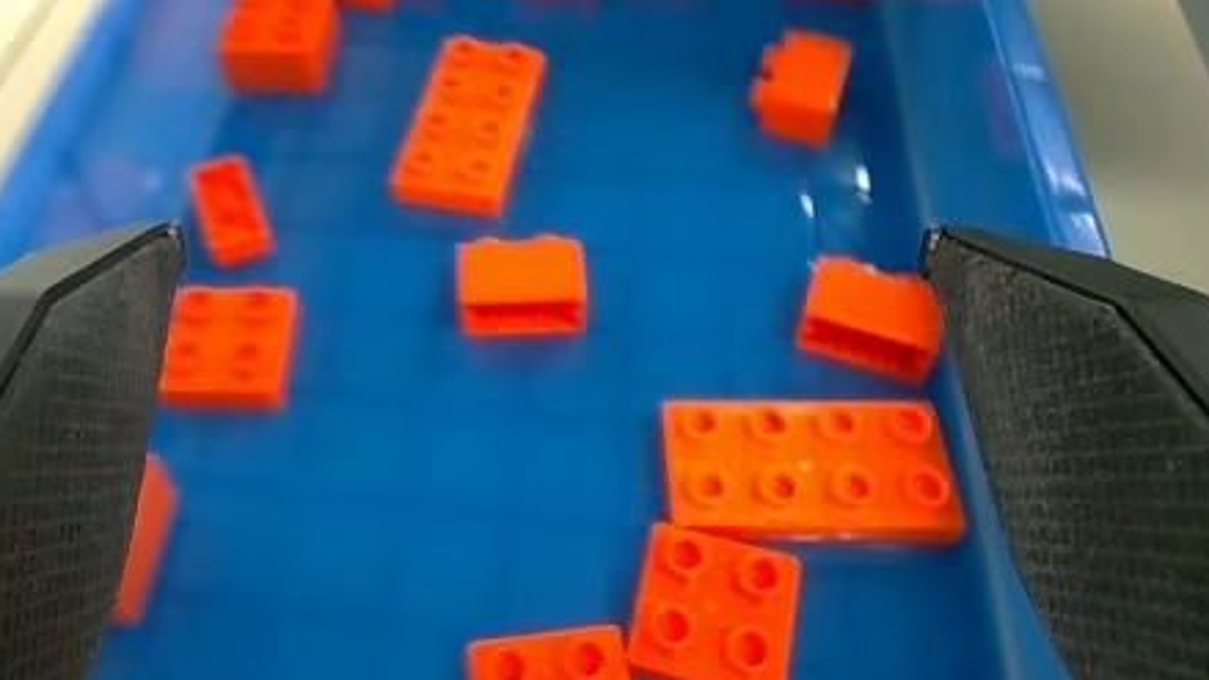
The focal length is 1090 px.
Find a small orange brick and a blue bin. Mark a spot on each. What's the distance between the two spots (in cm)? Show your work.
Small orange brick: pixel (229, 337), depth ≈ 26.8 cm
Blue bin: pixel (444, 491), depth ≈ 24.6 cm
Offset in the image plane ≈ 6.2 cm
Depth offset = 26.8 − 24.6 = 2.2 cm
Total distance = √(offset in the image plane² + depth offset²) = √(6.2² + 2.2²) = 6.6 cm
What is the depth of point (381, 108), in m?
0.332
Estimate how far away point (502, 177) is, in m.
0.298
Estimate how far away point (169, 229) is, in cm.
9.6
